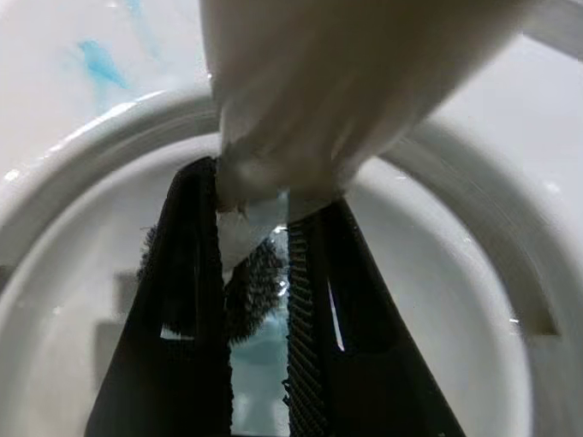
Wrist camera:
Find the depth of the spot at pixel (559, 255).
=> I'd say 260 millimetres.
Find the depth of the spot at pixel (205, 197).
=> I'd say 110 millimetres.
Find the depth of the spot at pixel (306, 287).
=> I'd say 97 millimetres.
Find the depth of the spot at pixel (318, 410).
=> I'd say 81 millimetres.
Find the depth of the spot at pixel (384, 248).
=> I'd say 342 millimetres.
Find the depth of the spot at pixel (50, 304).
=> I'd say 283 millimetres.
